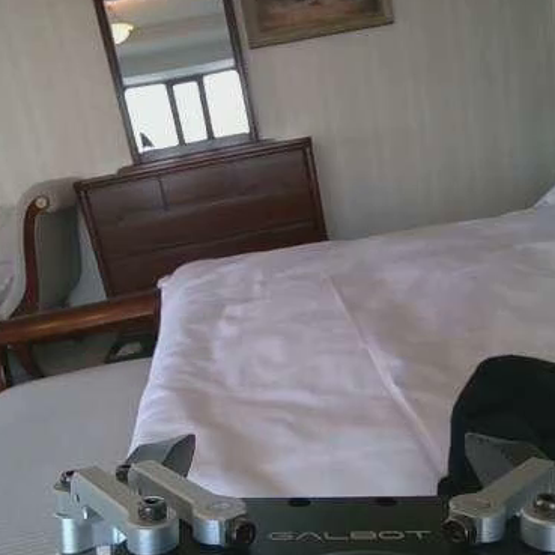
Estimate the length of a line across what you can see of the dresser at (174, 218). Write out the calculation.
Physical span ≈ 113.1 cm
Edge pixels: (92, 242), (316, 179)
Span in the image = √((316 - 92)² + (242 - 179)²) = 233 px
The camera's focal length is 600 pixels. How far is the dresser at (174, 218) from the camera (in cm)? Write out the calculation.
Depth = focal length × physical span / span in the image = 600 × 113.1 / 233 = 291.2 cm
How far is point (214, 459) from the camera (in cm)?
56.5
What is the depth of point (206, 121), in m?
3.205
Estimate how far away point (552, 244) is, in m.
1.078
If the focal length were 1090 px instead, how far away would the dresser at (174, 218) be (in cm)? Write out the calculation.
Depth = focal length × physical span / span in the image = 1090 × 113.1 / 233 = 529.1 cm
